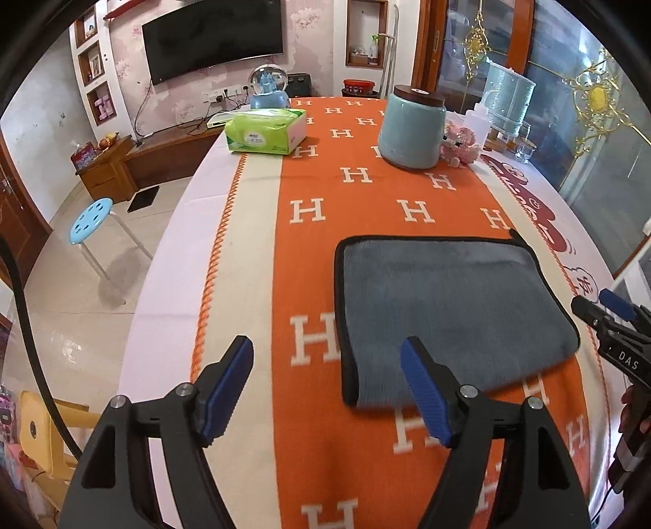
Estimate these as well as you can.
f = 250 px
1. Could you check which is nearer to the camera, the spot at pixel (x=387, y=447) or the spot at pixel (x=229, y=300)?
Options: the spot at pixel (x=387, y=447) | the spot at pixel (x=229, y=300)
the spot at pixel (x=387, y=447)
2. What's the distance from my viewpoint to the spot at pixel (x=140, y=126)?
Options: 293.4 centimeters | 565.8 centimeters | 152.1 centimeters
152.1 centimeters
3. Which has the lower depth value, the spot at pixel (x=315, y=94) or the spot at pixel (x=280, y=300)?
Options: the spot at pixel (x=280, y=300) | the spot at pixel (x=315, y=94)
the spot at pixel (x=280, y=300)
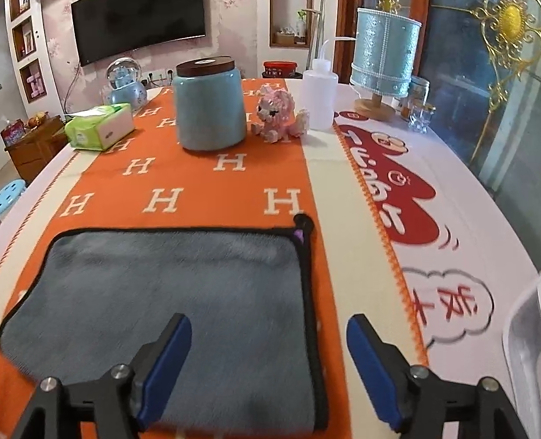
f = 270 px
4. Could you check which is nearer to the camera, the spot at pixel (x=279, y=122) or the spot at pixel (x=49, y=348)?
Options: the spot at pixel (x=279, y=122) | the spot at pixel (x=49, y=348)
the spot at pixel (x=49, y=348)
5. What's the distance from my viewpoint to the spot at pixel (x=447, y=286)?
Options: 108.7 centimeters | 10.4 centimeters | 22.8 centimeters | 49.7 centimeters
22.8 centimeters
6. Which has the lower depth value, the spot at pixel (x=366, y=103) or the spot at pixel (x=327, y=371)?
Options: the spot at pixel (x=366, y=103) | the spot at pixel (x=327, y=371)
the spot at pixel (x=327, y=371)
